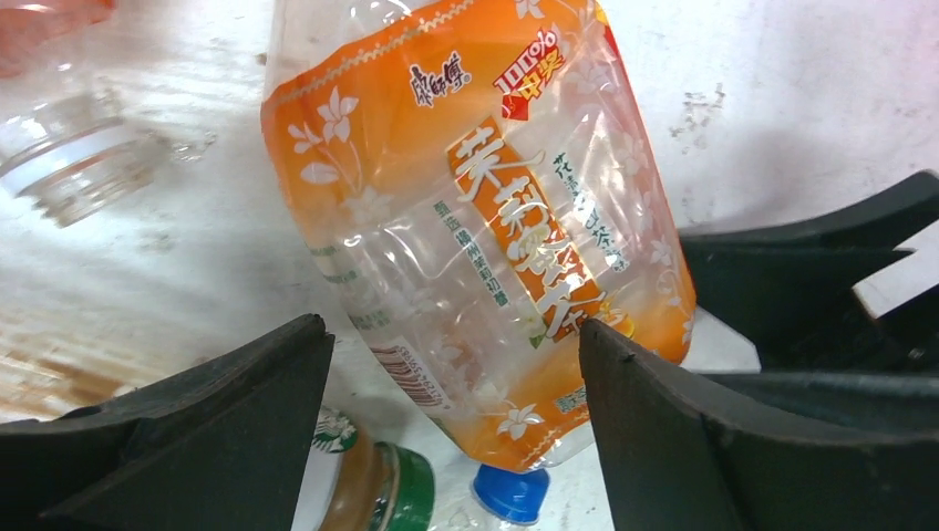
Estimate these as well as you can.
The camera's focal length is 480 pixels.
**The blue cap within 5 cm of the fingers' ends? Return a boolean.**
false

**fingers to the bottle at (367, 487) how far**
6.2 cm

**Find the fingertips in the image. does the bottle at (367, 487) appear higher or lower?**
lower

